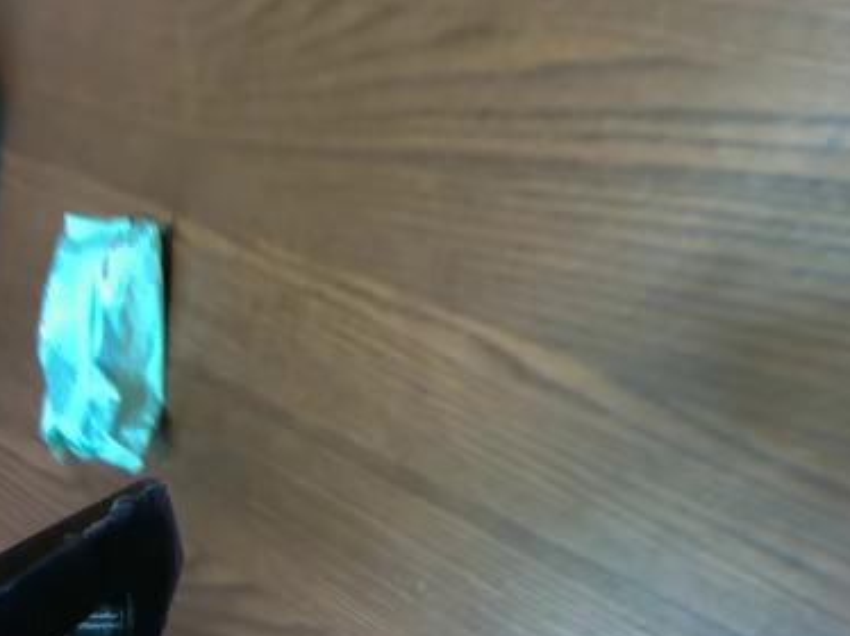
The gap between the jaw tips and the pale green crinkled packet is about 33.8 centimeters.
